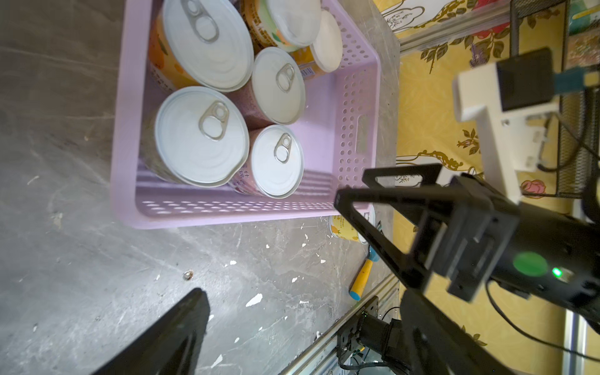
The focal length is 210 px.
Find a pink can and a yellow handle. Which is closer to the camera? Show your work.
Pink can: at (269, 175), depth ~ 22.2 cm
Yellow handle: at (357, 289), depth ~ 48.0 cm
Depths: 22.2 < 48.0
Answer: pink can
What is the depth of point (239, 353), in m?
0.274
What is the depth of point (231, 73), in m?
0.185
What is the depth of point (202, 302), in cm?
9.4
